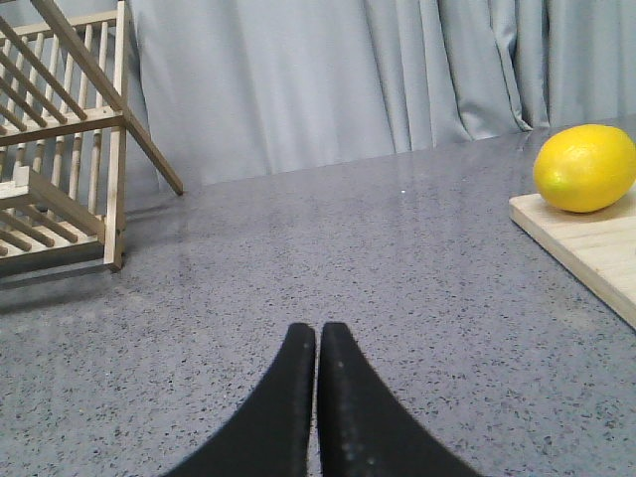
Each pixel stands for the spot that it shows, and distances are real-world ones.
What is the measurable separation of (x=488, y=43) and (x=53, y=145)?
58.2 cm

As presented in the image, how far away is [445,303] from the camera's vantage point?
32.3 centimetres

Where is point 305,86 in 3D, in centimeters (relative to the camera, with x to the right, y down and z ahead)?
(-1.9, -19.6, 73.1)

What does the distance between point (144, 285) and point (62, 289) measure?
9.0 cm

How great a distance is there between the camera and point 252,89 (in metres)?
0.738

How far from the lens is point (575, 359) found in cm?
25.3

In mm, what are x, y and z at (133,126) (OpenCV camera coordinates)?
(-214, -107, 572)

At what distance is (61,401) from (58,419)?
18 mm

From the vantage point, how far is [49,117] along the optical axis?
0.549 m

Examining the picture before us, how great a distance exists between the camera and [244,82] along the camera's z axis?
0.728 meters

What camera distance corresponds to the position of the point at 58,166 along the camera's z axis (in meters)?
0.555

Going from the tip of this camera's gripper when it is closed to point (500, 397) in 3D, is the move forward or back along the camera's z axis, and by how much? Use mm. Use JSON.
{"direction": "forward", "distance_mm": 120}

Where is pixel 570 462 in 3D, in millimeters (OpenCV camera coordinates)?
(101, 97, 197)

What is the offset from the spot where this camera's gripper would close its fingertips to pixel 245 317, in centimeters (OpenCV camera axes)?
(-5.2, 3.8, 23.7)

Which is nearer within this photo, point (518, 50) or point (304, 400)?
point (304, 400)

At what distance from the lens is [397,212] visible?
0.506m

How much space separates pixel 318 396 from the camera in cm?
10.1

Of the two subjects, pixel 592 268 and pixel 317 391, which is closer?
pixel 317 391

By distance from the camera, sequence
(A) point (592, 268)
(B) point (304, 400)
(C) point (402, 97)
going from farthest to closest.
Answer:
(C) point (402, 97), (A) point (592, 268), (B) point (304, 400)

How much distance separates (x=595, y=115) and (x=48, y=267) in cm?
77.7

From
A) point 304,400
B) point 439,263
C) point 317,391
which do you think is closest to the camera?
point 304,400

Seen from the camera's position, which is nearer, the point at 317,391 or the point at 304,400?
the point at 304,400

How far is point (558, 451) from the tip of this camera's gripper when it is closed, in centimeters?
14.5

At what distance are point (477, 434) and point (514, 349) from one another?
6.6 cm

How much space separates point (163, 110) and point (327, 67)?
0.248 m

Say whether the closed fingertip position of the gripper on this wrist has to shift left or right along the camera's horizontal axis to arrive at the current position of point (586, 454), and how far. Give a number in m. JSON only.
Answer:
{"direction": "right", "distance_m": 0.108}

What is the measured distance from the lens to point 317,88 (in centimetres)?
72.6
